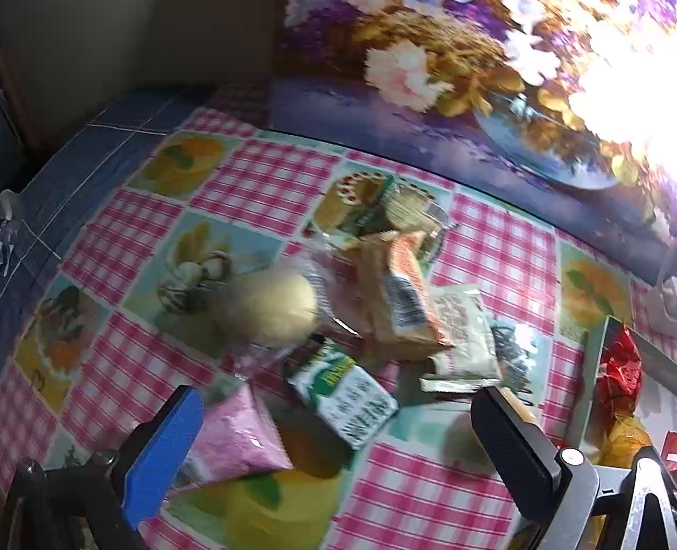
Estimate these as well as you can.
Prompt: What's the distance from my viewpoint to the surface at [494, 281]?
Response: 25.9 centimeters.

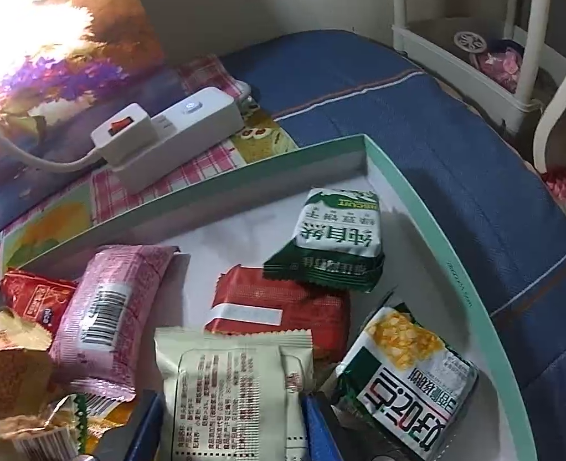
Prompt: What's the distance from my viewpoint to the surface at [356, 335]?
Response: 15.6 centimeters.

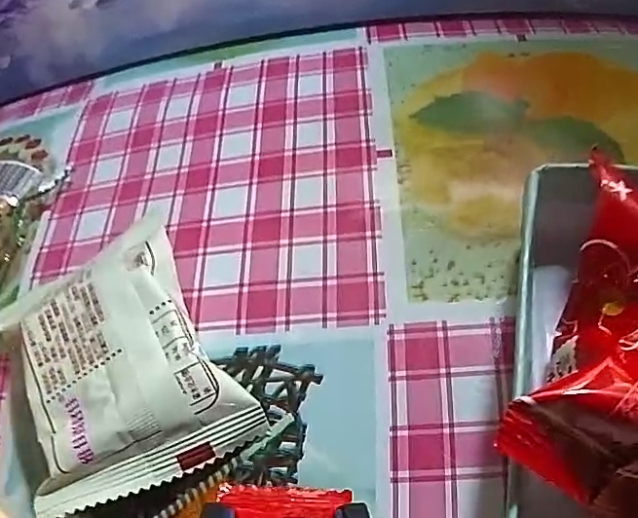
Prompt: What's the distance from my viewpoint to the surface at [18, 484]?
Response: 15.7 centimeters.

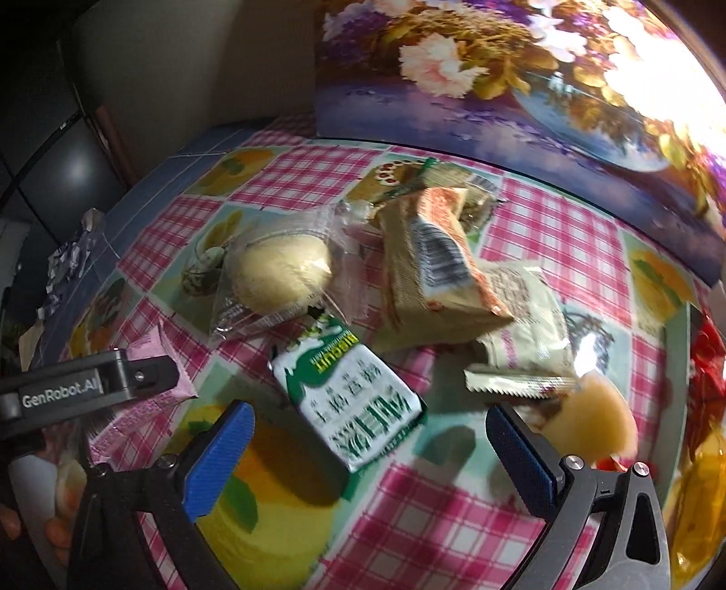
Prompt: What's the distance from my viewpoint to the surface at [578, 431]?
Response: 8.4 centimeters.

